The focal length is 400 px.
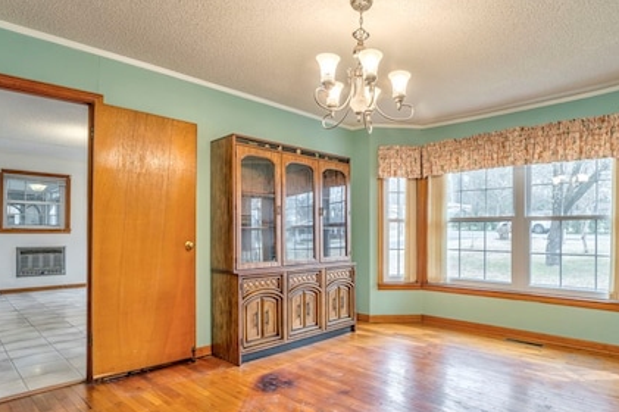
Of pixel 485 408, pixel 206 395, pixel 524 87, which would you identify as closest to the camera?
pixel 485 408

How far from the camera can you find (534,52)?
2.94 metres

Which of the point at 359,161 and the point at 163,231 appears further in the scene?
the point at 359,161

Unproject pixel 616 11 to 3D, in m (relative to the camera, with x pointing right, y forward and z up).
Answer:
(1.93, 2.33, 1.22)

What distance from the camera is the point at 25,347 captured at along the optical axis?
425 centimetres

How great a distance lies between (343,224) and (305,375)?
1891 mm

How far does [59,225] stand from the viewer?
327 inches

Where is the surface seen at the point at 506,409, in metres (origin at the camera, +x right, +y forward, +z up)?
(1.31, 2.42, -1.35)

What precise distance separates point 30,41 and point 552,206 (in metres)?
4.75

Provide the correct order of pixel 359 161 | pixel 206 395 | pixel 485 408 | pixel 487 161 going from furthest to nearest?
pixel 359 161
pixel 487 161
pixel 206 395
pixel 485 408

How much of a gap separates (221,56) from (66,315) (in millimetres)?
4435

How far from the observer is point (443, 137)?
487 centimetres

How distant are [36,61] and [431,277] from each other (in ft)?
14.0

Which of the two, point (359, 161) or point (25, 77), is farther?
point (359, 161)

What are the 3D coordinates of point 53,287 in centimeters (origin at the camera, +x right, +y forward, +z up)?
(-473, 815, -157)

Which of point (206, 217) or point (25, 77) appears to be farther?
point (206, 217)

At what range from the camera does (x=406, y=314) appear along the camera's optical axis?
4894mm

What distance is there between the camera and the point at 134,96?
11.9ft

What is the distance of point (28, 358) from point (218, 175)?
2363 mm

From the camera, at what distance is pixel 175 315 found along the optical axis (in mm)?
3685

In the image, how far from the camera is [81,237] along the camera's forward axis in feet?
27.9

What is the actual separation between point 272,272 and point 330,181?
128 centimetres

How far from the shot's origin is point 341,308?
4453mm
